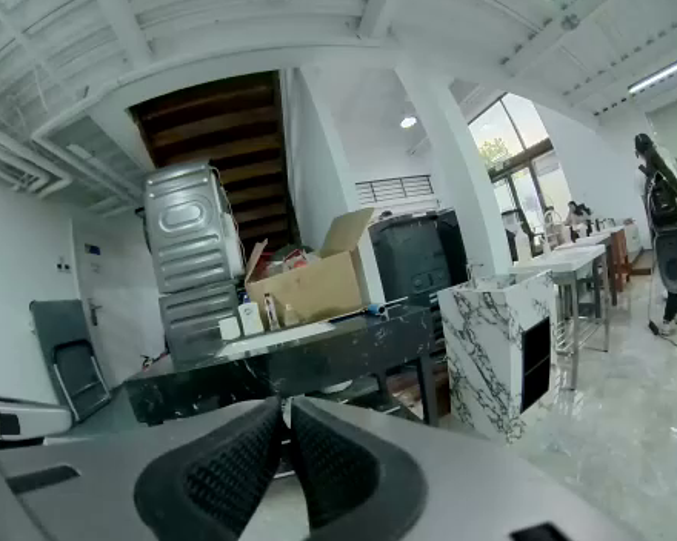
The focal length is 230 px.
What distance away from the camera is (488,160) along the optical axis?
3960mm

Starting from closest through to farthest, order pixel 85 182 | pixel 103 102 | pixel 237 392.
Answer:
pixel 237 392, pixel 103 102, pixel 85 182

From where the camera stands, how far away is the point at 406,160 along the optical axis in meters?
3.715

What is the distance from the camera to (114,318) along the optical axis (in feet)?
7.204

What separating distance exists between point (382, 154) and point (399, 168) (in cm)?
46.6

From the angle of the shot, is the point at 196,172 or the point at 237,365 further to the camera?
the point at 196,172

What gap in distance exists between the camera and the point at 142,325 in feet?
8.870

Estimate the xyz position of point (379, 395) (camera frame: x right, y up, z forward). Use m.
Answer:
(0.244, -0.677, 1.196)

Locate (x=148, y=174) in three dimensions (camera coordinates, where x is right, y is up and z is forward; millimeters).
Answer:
(-1283, 707, 1221)

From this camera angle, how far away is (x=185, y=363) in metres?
0.645

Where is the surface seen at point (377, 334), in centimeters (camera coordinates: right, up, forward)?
(12.7, -19.8, 72.7)

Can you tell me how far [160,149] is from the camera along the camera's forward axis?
5.597 feet

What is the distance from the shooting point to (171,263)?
1.233 meters

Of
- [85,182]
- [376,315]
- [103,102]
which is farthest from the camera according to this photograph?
[85,182]

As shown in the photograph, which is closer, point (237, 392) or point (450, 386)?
point (237, 392)

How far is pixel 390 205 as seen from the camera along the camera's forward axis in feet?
12.757

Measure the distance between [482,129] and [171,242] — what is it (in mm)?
5230

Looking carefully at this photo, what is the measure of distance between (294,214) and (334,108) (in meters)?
1.386

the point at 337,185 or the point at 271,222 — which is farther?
the point at 271,222

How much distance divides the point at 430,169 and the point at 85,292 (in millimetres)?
5451

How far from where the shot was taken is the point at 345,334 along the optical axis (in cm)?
69.6

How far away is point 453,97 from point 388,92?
97.7 centimetres

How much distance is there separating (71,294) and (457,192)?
3.946 metres
